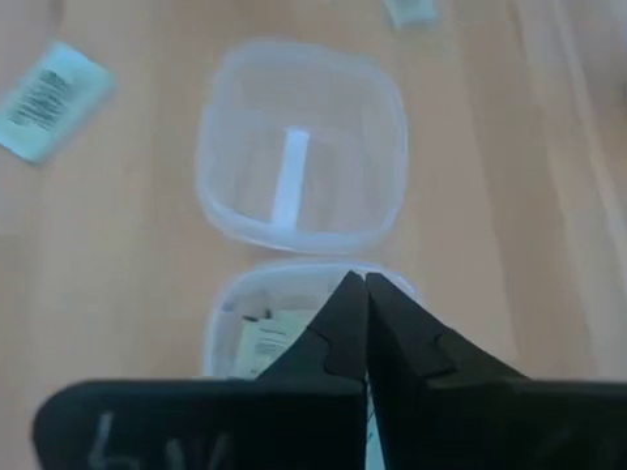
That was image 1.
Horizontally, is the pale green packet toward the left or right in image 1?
Left.
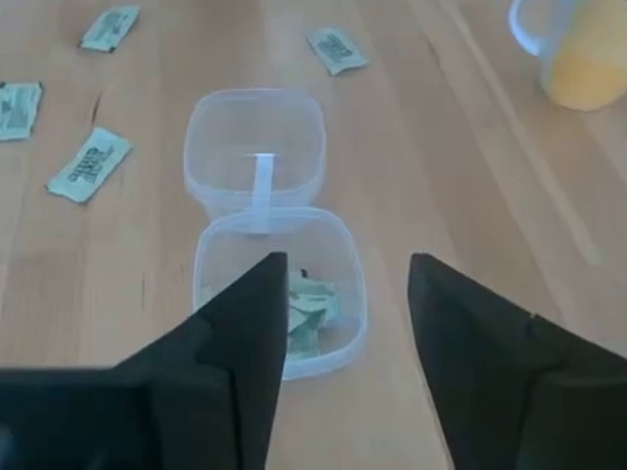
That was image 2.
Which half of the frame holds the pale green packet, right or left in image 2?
Left.
